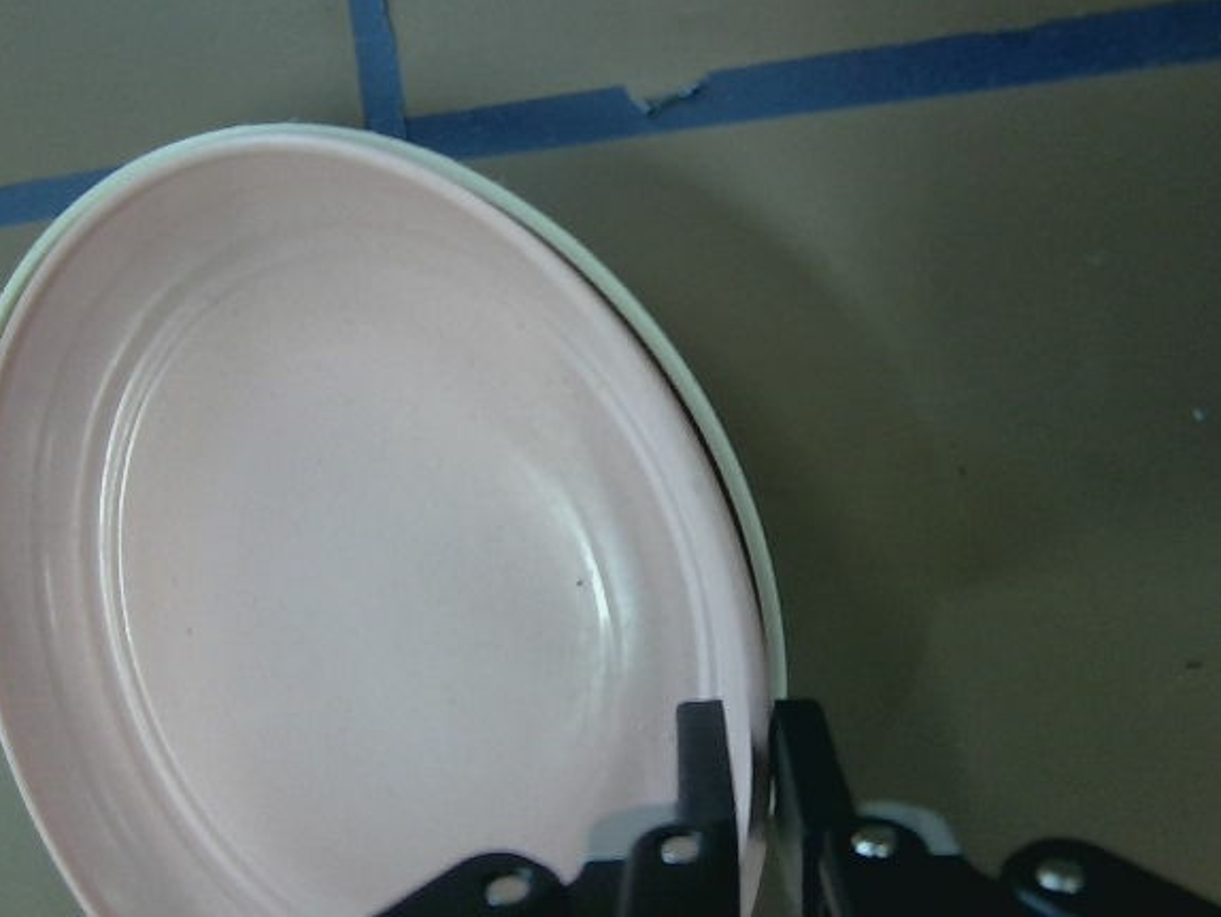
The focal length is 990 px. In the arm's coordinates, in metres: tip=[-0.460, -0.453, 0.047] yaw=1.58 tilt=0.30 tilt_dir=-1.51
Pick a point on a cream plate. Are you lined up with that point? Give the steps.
Cream plate: at (371, 556)
Where the gripper would land: (793, 665)
Offset right in the picture ≈ -0.090 m
Offset up in the picture ≈ 0.020 m
Picture right, in the arm's axes = (cos(yaw), sin(yaw)) = (cos(1.58), sin(1.58)) = (-0.009, 1.000)
Picture up, in the arm's axes = (-sin(yaw), cos(yaw)) = (-1.000, -0.009)
Move = offset right × picture right + offset up × picture up = -0.090 × (-0.009, 1.000) + 0.020 × (-1.000, -0.009) = (-0.019, -0.090) m
New position = tip + move = (-0.460, -0.453) + (-0.019, -0.090) = (-0.479, -0.543) m
Distance to move = √((-0.019)² + (-0.090)²) = 0.092 m
Lined up (within 0.02 m)? 0.092 ≥ 0.02, so no
